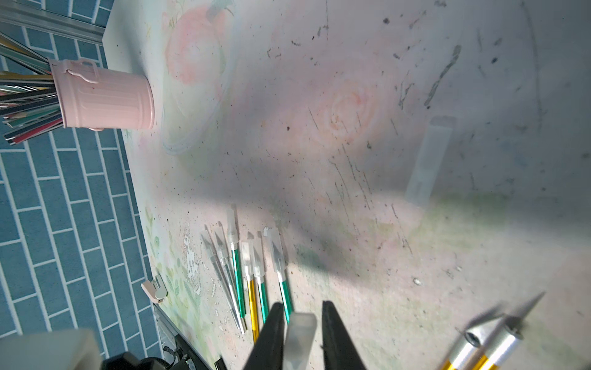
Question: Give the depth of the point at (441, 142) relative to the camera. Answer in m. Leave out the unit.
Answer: 0.115

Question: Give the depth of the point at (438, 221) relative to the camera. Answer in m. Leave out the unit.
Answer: 0.122

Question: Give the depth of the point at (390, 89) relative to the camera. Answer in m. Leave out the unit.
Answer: 0.126

